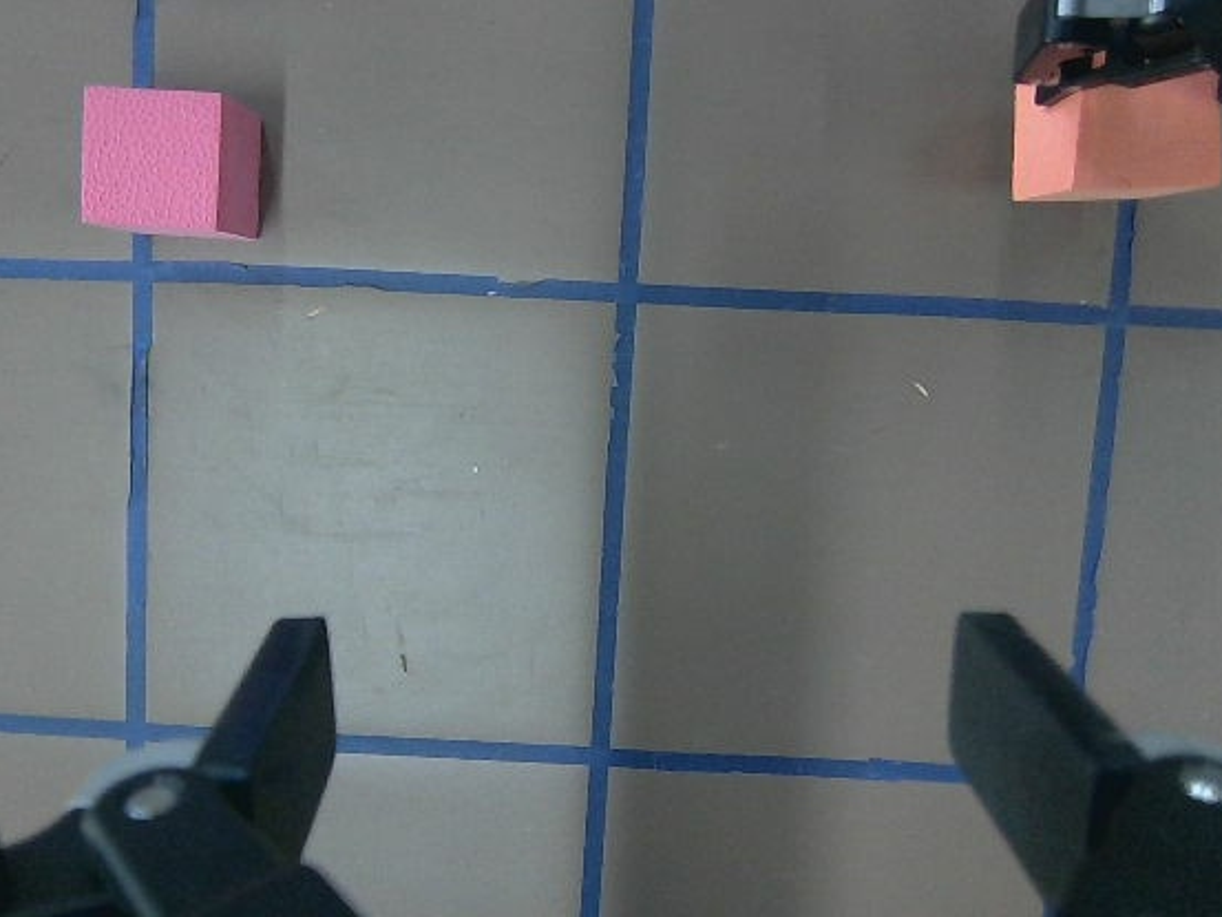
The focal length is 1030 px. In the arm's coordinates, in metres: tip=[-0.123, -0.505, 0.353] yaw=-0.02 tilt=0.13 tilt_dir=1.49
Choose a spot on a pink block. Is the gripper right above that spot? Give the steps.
Pink block: at (166, 155)
Spot straight below the gripper: (601, 407)
Gap right in the image ≈ -0.186 m
Gap up in the image ≈ 0.118 m
Image right, in the arm's axes = (cos(yaw), sin(yaw)) = (cos(-0.02), sin(-0.02)) = (1.000, -0.020)
Image up, in the arm's axes = (-sin(yaw), cos(yaw)) = (0.020, 1.000)
Move = gap right × image right + gap up × image up = -0.186 × (1.000, -0.020) + 0.118 × (0.020, 1.000) = (-0.184, 0.122) m
Target = tip + move = (-0.123, -0.505) + (-0.184, 0.122) = (-0.307, -0.383) m
Length of the move = √((-0.184)² + 0.122²) = 0.221 m
Lined up (within 0.02 m)? 0.221 ≥ 0.02, so no
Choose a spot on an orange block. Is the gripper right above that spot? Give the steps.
Orange block: at (1110, 142)
Spot straight below the gripper: (601, 407)
Gap right in the image ≈ 0.212 m
Gap up in the image ≈ 0.115 m
Image right, in the arm's axes = (cos(yaw), sin(yaw)) = (cos(-0.02), sin(-0.02)) = (1.000, -0.020)
Image up, in the arm's axes = (-sin(yaw), cos(yaw)) = (0.020, 1.000)
Move = gap right × image right + gap up × image up = 0.212 × (1.000, -0.020) + 0.115 × (0.020, 1.000) = (0.214, 0.111) m
Target = tip + move = (-0.123, -0.505) + (0.214, 0.111) = (0.091, -0.394) m
Length of the move = √(0.214² + 0.111²) = 0.241 m
Lined up (within 0.02 m)? 0.241 ≥ 0.02, so no
